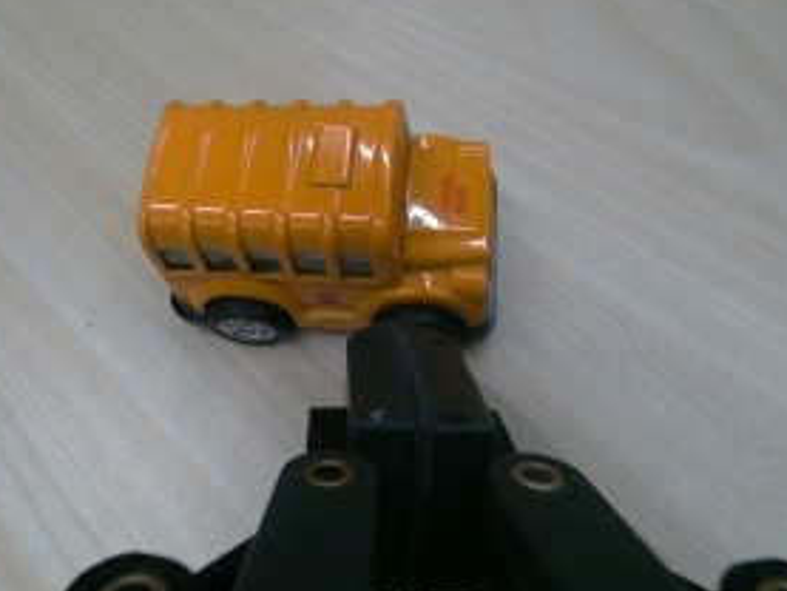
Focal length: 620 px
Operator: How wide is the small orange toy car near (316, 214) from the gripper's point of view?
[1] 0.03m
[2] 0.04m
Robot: 2
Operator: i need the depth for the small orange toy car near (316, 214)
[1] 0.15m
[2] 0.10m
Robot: 2
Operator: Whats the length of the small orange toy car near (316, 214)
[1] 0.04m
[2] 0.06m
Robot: 2
